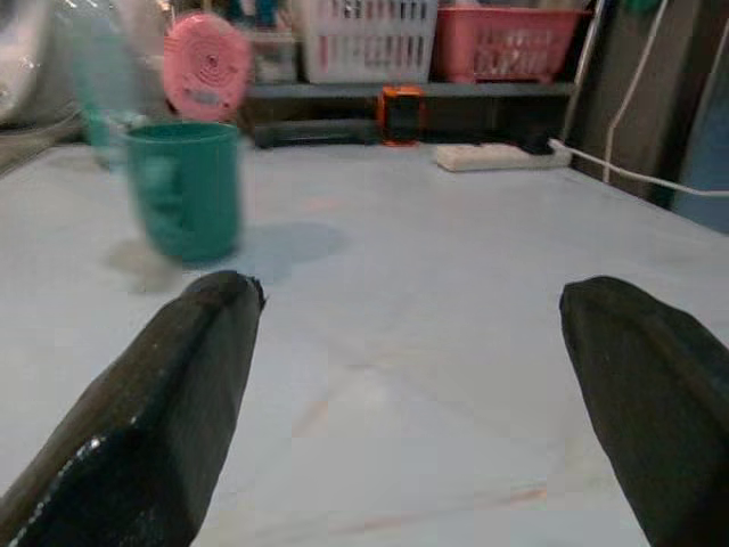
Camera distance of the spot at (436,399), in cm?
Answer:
21.9
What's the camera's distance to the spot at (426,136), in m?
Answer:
0.755
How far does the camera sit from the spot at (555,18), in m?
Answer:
0.779
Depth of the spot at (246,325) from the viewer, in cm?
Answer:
9.1
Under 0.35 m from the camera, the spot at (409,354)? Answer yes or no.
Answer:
yes
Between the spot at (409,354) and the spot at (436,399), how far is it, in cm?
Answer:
3.6
